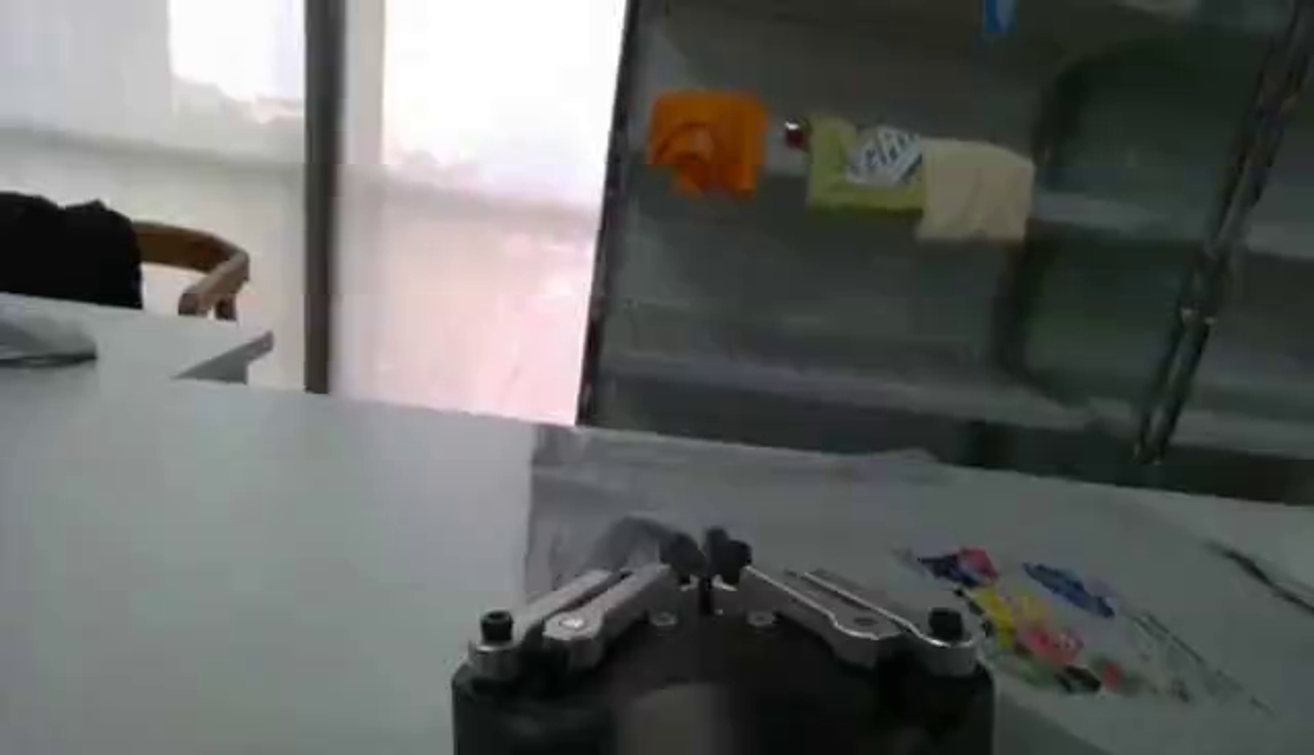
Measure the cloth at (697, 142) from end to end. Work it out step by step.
Physical size ~ 18.1 cm
Edge pixels: (650, 140), (765, 146)
Size in the image = sqrt((765 - 650)**2 + (146 - 140)**2) = 115 px
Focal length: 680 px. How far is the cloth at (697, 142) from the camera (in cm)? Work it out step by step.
Depth = focal length * physical size / size in the image = 680 * 18.1 / 115 = 107.0 cm
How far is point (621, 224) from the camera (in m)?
1.456
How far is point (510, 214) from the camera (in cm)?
164.3
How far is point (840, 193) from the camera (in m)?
1.082
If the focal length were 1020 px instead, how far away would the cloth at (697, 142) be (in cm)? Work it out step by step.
Depth = focal length * physical size / size in the image = 1020 * 18.1 / 115 = 160.5 cm
